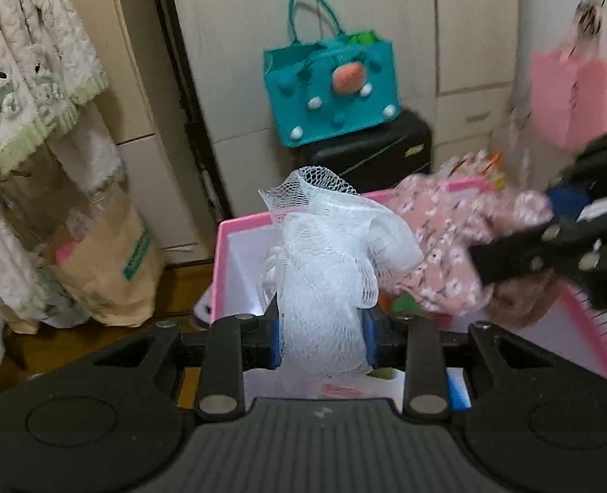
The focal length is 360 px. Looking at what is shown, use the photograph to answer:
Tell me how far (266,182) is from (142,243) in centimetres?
42.1

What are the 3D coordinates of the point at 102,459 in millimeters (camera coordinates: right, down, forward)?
(-31, 33, 41)

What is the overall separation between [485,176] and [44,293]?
135.4 cm

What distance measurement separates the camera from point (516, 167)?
3.557 ft

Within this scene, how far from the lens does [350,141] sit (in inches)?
31.85

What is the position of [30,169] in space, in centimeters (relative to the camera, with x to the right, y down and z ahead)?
(-86.6, -22.1, 87.1)

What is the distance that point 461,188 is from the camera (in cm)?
25.1

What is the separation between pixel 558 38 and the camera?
735 mm

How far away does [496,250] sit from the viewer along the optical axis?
0.120 meters

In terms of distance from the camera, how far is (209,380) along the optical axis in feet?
0.236

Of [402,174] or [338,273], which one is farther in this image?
[402,174]

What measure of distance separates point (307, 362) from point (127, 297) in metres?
0.936

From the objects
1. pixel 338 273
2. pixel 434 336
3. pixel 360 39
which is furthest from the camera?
pixel 360 39

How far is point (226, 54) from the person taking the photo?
79.0cm

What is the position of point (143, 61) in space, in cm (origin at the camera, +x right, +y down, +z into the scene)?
(-47.7, -53.0, 87.6)

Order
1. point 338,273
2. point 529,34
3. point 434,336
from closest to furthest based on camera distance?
point 434,336 < point 338,273 < point 529,34

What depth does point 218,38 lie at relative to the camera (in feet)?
2.485

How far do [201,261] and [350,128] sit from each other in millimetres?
801

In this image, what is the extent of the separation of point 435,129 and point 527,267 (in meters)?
1.119

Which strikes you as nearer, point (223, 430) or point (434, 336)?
point (223, 430)

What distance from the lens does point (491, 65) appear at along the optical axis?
37.88 inches

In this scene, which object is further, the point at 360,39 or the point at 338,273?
the point at 360,39

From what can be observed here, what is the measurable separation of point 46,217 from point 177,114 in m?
0.574
